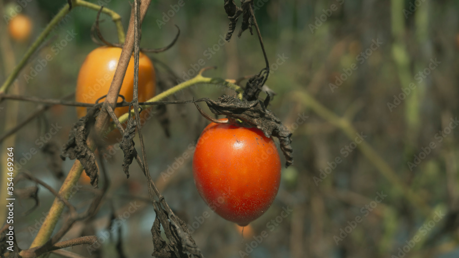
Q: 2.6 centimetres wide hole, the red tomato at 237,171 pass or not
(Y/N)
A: N.
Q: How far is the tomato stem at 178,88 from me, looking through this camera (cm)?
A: Roughly 26.3 centimetres.
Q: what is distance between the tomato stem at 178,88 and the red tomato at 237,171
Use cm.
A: Roughly 5.6 centimetres.
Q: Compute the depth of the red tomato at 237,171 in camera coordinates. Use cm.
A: Roughly 26.5 centimetres.
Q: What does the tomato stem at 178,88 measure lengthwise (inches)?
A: Roughly 2.9 inches.
